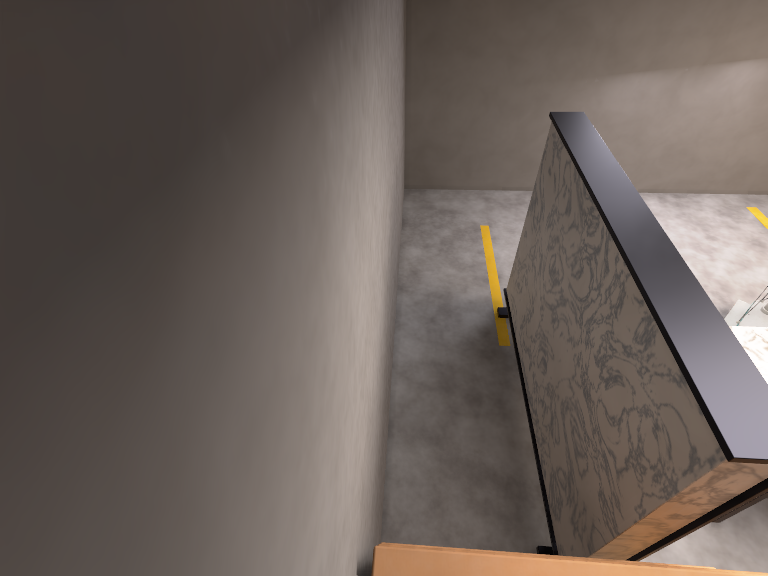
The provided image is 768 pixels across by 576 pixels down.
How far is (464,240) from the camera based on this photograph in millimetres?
4740

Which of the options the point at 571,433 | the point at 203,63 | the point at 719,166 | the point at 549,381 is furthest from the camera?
the point at 719,166

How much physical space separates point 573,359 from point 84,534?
2369 mm

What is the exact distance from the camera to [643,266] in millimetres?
1623

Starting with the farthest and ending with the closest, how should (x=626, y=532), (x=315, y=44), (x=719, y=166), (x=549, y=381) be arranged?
(x=719, y=166) → (x=549, y=381) → (x=626, y=532) → (x=315, y=44)

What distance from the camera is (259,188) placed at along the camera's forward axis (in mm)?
378

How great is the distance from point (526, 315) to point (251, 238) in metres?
3.06

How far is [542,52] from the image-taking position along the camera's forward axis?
4281 mm

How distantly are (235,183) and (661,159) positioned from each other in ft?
19.87

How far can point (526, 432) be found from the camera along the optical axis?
3.10 metres

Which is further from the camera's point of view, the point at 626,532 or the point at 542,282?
the point at 542,282

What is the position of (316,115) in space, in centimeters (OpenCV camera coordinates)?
(-9.7, -24.7, 58.3)

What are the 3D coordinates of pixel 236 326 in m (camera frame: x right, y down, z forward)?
(-0.122, 0.032, 0.338)

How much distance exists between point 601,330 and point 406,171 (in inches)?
155.04

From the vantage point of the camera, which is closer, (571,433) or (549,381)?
(571,433)

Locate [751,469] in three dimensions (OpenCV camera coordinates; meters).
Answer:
(1.062, 0.524, 1.176)

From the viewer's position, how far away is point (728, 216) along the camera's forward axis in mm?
4939

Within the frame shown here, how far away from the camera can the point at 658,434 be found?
1452 mm

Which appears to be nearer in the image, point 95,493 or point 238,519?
point 95,493

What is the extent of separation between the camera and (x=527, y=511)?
271.2cm

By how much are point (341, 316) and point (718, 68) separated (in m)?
5.50

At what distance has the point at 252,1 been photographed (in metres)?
0.35

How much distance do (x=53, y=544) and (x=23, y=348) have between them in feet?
0.28
